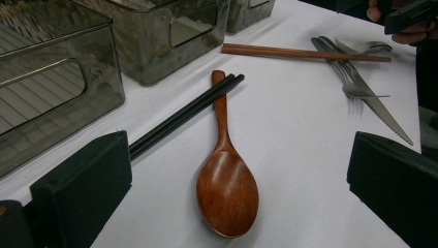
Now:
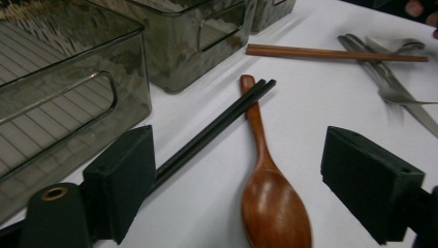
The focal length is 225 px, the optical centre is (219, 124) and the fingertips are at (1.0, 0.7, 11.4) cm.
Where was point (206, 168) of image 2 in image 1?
[171, 150]
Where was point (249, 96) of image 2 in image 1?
[217, 88]
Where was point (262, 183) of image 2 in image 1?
[219, 162]
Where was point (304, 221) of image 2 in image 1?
[253, 195]
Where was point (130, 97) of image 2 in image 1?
[102, 86]
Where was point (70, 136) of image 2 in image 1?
[40, 117]
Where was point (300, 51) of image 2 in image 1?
[271, 50]
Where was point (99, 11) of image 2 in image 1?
[75, 8]
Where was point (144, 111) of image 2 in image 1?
[117, 100]
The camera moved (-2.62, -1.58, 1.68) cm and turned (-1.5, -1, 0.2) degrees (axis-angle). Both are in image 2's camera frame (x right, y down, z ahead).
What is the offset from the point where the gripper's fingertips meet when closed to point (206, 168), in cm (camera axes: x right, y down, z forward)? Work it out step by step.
Same point in image 1: (171, 150)
Lens distortion: small
Corrected for the turn = (171, 150) rotated by (1.5, 1, -0.2) degrees = (175, 144)
Disparity in x = 175 - 206 = -31 px
Pixels from centre = 175 - 219 = -44 px
Depth = (focal length * move right - pixels from centre * move ahead) / disparity = (225 * (-2.62) - (-44) * 1.68) / (-31) = (-589.5 - (-73.92)) / (-31) = -515.58 / (-31) = 16.6 cm
Right of the camera = (x - centre x) * depth / focal length = (206 - 219) * 16.6 / 225 = -1.0 cm
Down from the camera = (y - centre y) * depth / focal length = (168 - 124) * 16.6 / 225 = 3.2 cm
Offset = (right, down, depth) - fingertips = (-1.0, 3.2, 16.6) - (1.0, 0.7, 11.4) = (-2.0, 2.5, 5.2) cm
Between the fingers? no
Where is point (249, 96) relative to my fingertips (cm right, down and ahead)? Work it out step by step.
Same point in image 1: (217, 88)
Lens distortion: small
Corrected for the turn = (217, 88) rotated by (1.5, 1, -0.2) degrees = (221, 82)
Disparity in x = 221 - 249 = -28 px
Pixels from centre = 221 - 219 = 2 px
Depth = (focal length * move right - pixels from centre * move ahead) / disparity = (225 * (-2.62) - 2 * 1.68) / (-28) = (-589.5 - 3.36) / (-28) = -592.86 / (-28) = 21.2 cm
Right of the camera = (x - centre x) * depth / focal length = (249 - 219) * 21.2 / 225 = 2.8 cm
Down from the camera = (y - centre y) * depth / focal length = (96 - 124) * 21.2 / 225 = -2.6 cm
Offset = (right, down, depth) - fingertips = (2.8, -2.6, 21.2) - (1.0, 0.7, 11.4) = (1.8, -3.3, 9.8) cm
Between the fingers? no
